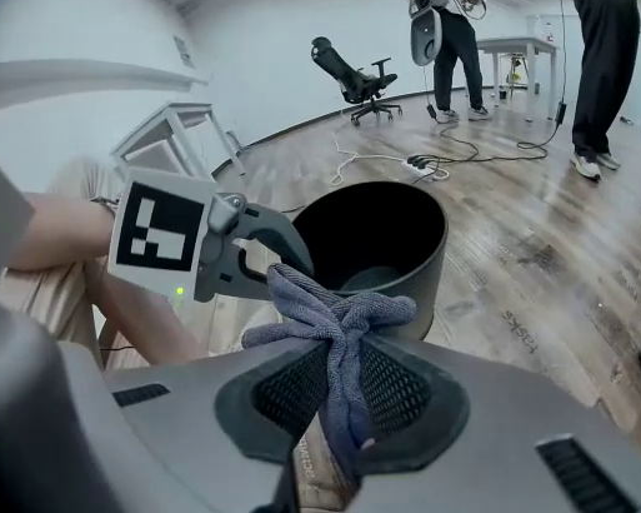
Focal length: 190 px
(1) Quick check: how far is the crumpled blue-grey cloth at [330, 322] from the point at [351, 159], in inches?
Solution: 47.4
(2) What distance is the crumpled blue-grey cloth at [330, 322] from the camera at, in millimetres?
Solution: 106
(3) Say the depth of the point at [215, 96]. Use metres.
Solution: 2.466
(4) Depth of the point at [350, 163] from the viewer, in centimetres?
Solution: 106.8
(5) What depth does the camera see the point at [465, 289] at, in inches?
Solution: 14.0
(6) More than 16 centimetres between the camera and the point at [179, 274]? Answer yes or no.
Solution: No
